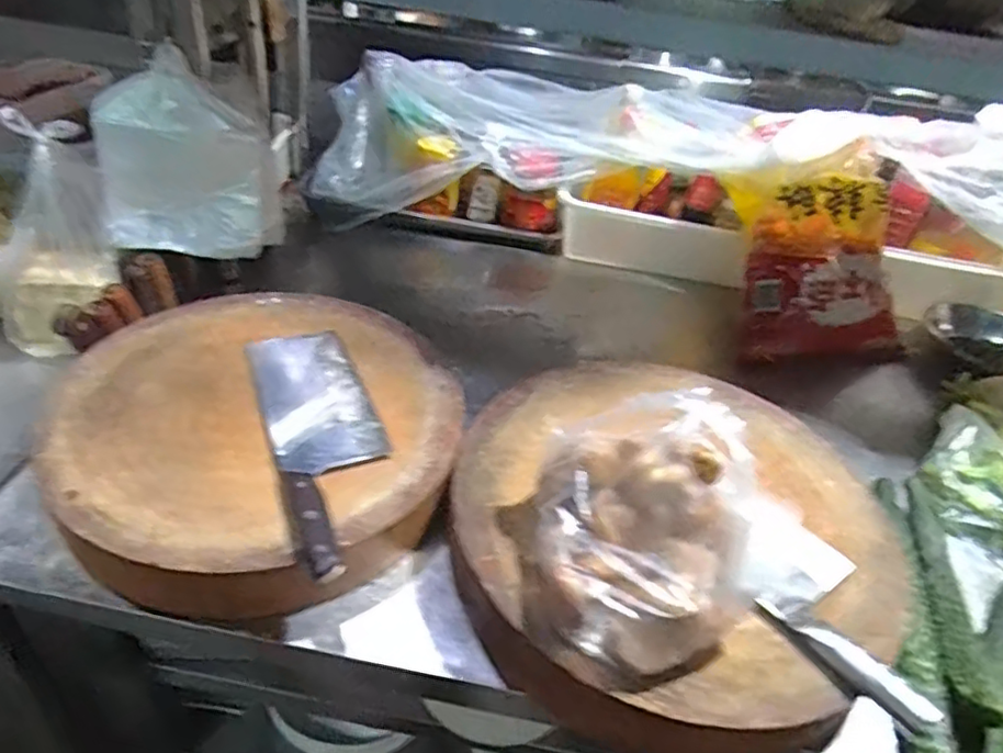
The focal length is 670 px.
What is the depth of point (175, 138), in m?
0.83
